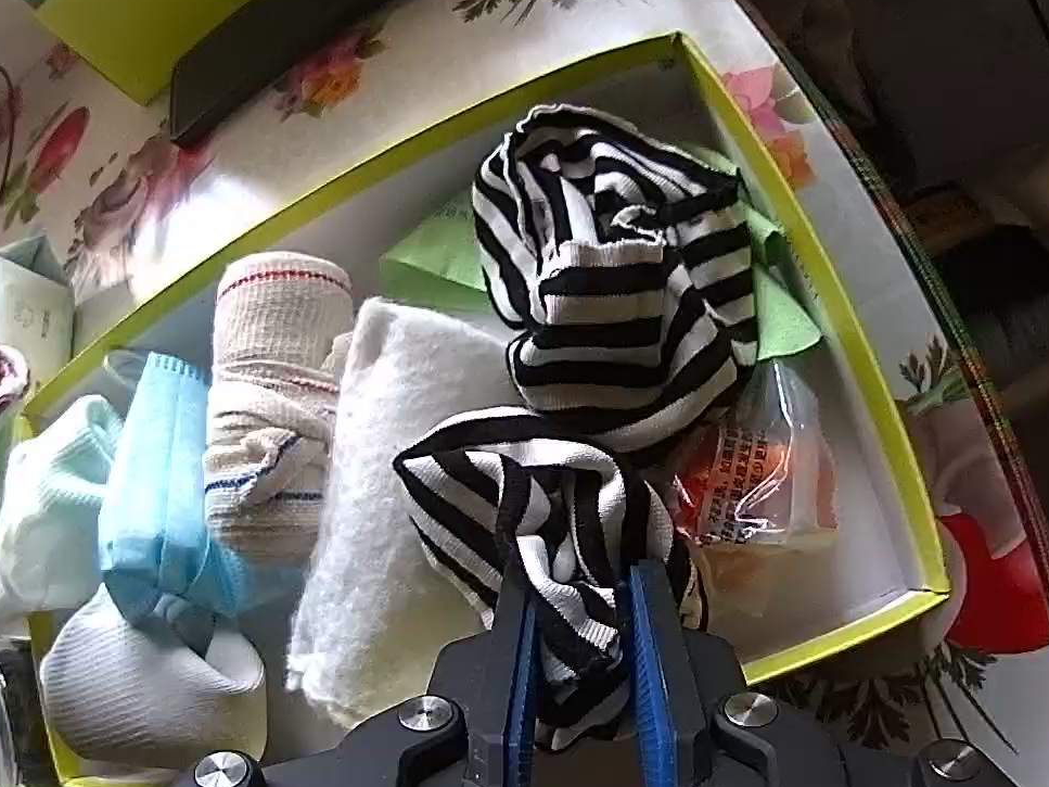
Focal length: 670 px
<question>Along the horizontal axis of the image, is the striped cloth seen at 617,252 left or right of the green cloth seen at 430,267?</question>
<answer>right</answer>
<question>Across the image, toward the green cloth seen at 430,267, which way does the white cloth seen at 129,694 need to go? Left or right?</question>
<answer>right</answer>
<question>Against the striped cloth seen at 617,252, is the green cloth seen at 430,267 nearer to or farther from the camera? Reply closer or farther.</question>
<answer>farther</answer>
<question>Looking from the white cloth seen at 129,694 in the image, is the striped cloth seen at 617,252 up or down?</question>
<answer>up</answer>
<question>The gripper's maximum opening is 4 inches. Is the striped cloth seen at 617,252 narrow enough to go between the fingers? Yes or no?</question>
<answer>yes</answer>
